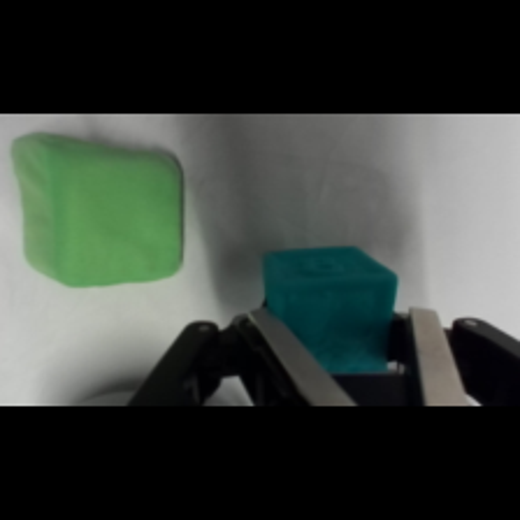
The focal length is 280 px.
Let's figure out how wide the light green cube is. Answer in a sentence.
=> In reality, the light green cube is 8.8 cm wide.
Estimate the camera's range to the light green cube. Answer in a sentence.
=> From the lens, the light green cube is about 14.2 cm away.
